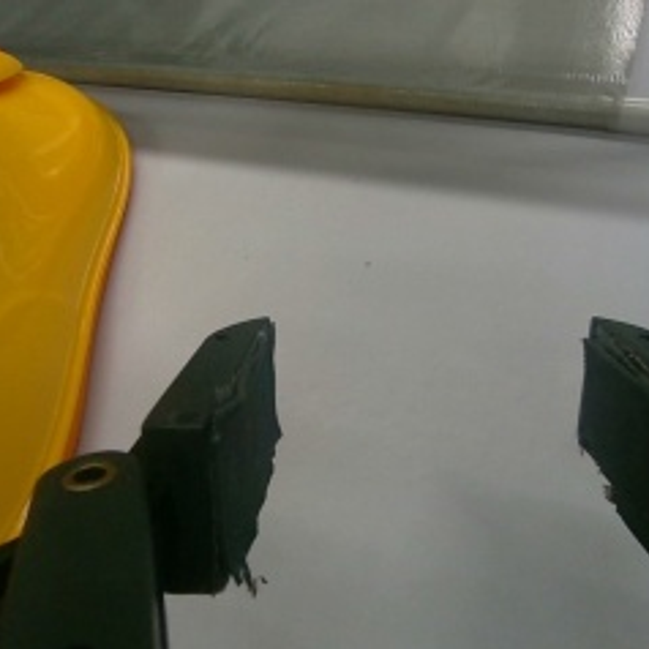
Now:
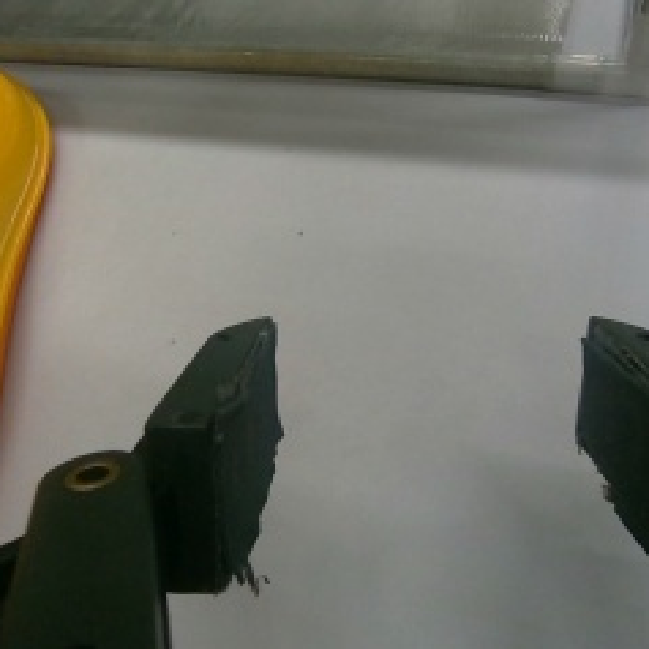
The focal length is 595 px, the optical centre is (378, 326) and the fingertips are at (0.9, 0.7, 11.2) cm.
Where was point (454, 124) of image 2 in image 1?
[517, 161]
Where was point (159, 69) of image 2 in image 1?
[232, 96]
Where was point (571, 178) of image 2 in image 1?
[632, 220]
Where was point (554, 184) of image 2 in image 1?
[616, 225]
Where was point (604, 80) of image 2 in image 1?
out of view
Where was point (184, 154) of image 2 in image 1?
[255, 180]
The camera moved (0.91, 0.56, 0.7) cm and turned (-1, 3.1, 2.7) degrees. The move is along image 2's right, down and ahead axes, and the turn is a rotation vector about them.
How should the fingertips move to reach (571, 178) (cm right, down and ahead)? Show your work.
In image 1: (632, 220)
Lens distortion: small
With the camera's turn undone = (632, 220) rotated by (1, -3.1, -2.7) degrees = (590, 201)
Parallax in y = 201 - 178 = 23 px
Pixels from centre = 201 - 326 = -125 px
Depth = (focal length * move down - pixels from centre * move ahead) / parallax = (595 * 0.56 - (-125) * 0.7) / 23 = (333.2 - (-87.5)) / 23 = 420.7 / 23 = 18.3 cm
Right of the camera = (x - centre x) * depth / focal length = (571 - 378) * 18.3 / 595 = 5.9 cm
Down from the camera = (y - centre y) * depth / focal length = (178 - 326) * 18.3 / 595 = -4.6 cm
From the fingertips = (right, down, depth) - fingertips = (5.9, -4.6, 18.3) - (0.9, 0.7, 11.2) = (5.0, -5.3, 7.1) cm
Between the fingers? no
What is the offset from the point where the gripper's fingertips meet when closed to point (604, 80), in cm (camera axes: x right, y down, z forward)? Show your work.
In image 1: out of view, so can't triangulate
Depth by eye ~ 19.4 cm
Right of the camera = (x - centre x) * depth / focal length = (604 - 378) * 19.4 / 595 = 7.4 cm
Down from the camera = (y - centre y) * depth / focal length = (80 - 326) * 19.4 / 595 = -8.0 cm
From the fingertips = (right, down, depth) - fingertips = (7.4, -8.0, 19.4) - (0.9, 0.7, 11.2) = (6.5, -8.7, 8.2) cm
Between the fingers? no
